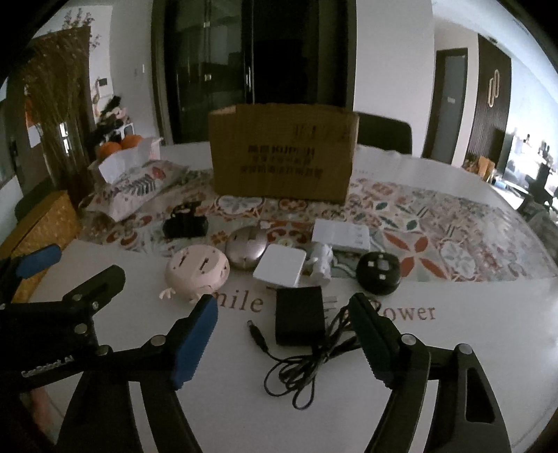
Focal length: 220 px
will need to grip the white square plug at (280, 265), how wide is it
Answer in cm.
Roughly 4.6 centimeters.
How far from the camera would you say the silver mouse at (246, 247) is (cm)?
Roughly 23.3 centimeters.
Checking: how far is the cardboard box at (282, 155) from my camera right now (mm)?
Roughly 310 millimeters.
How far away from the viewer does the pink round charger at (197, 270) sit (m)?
Roughly 0.197 meters.
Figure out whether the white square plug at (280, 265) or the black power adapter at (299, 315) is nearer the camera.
The black power adapter.
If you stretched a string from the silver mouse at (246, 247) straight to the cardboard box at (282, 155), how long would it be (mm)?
Roughly 162 millimeters.
